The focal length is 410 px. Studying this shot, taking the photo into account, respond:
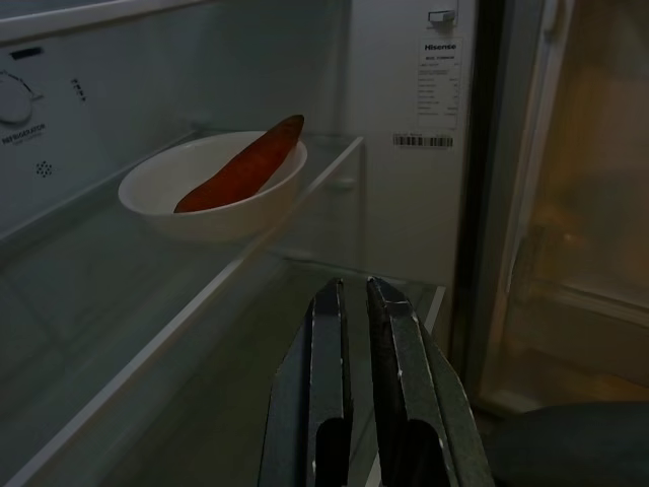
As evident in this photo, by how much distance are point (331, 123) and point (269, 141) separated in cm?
15.2

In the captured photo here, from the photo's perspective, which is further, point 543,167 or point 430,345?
point 543,167

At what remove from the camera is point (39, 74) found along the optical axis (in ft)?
1.299

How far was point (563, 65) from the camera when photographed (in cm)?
36.2

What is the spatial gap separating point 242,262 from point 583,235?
375 mm

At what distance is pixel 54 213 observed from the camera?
425 millimetres

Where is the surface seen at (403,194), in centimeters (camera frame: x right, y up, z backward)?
(8.7, 6.0, -48.3)

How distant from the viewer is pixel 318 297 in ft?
0.305

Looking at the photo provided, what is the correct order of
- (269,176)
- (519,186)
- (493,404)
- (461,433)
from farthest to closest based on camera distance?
(493,404)
(519,186)
(269,176)
(461,433)

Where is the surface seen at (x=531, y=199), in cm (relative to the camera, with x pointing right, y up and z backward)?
(20.8, 4.7, -41.7)

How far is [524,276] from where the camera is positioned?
47.6 centimetres

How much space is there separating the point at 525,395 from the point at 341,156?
0.445 metres

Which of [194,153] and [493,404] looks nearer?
[194,153]

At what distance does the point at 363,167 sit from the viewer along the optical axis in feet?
1.571

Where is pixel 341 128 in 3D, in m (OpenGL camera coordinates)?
(0.013, 0.133, -0.462)

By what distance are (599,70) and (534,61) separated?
0.056 meters

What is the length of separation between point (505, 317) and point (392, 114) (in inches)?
11.52

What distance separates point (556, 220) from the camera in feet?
1.459

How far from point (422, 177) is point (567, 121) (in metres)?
0.150

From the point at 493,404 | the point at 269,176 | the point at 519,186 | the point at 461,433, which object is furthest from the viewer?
the point at 493,404

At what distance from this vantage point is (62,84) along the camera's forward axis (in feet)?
1.366

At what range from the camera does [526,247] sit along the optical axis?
1.486 feet

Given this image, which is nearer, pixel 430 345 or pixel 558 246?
pixel 430 345
